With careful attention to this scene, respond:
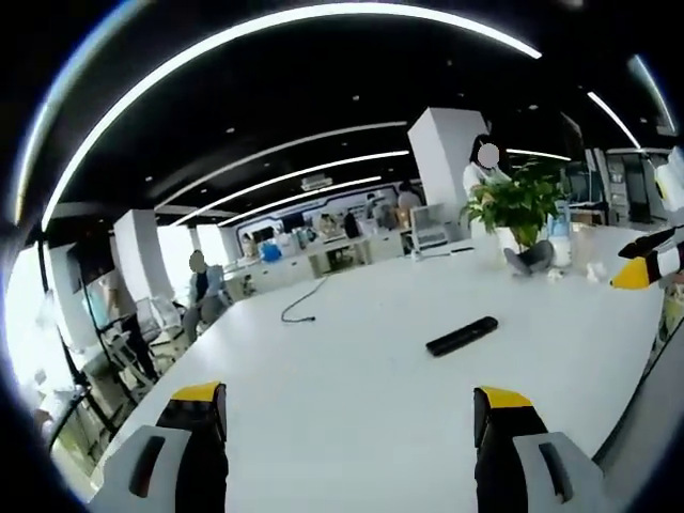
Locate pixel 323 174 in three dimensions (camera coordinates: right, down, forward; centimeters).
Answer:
(-67.7, -223.6, 465.0)

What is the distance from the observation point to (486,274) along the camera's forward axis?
62.5cm

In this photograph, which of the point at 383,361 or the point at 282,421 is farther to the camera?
the point at 383,361

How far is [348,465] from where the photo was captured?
0.186 metres

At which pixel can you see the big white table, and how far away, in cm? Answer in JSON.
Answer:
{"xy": [353, 406], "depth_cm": 28.6}

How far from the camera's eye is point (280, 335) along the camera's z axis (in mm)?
593

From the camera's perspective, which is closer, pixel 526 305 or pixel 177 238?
pixel 526 305

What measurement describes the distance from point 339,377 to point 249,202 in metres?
5.301

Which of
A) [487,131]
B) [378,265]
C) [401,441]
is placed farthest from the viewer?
[487,131]

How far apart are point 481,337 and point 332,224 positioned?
4.000m

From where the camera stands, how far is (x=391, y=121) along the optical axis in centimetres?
308.3

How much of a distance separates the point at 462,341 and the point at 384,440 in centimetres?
22.2

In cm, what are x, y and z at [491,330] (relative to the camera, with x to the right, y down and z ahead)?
(25.6, 10.3, 35.6)

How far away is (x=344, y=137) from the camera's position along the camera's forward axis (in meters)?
3.531

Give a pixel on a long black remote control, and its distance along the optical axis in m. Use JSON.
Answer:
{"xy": [461, 336], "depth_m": 0.363}

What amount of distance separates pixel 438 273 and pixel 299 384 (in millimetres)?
605

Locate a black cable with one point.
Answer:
[300,320]

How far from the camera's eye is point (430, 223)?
278.9 cm

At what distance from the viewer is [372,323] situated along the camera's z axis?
1.766ft

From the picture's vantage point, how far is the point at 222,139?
90.07 inches
